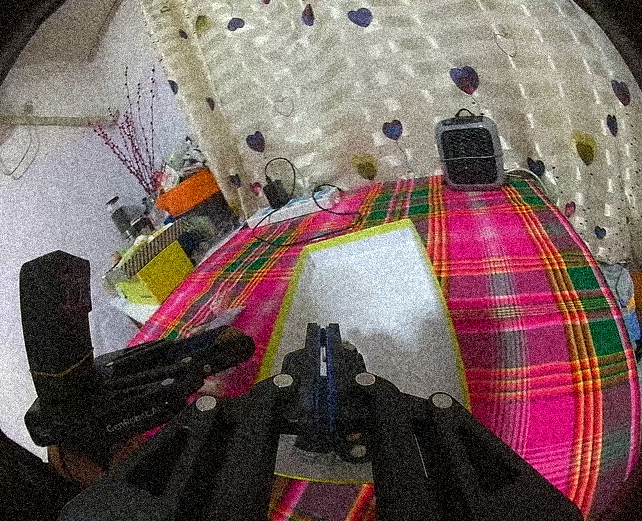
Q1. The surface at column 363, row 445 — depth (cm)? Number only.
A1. 12.4

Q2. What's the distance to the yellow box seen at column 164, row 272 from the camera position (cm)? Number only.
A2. 51.4

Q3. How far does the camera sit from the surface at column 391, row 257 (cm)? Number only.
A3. 30.1

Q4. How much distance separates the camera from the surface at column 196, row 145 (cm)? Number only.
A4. 59.2

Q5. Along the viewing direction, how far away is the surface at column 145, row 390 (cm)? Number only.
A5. 9.1

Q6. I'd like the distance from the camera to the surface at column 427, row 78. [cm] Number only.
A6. 34.5

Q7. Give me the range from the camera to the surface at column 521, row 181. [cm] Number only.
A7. 32.8

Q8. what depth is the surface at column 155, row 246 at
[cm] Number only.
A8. 49.6

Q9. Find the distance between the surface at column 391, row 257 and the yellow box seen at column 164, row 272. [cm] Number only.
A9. 50.9

